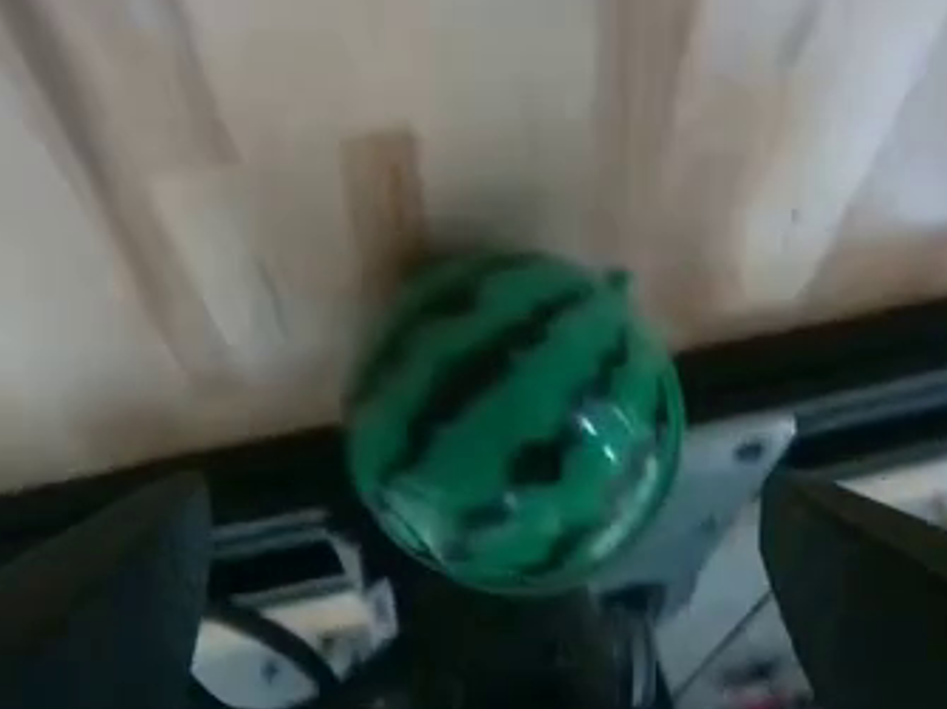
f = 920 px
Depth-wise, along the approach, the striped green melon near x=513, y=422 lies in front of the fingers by 3.5 centimeters.
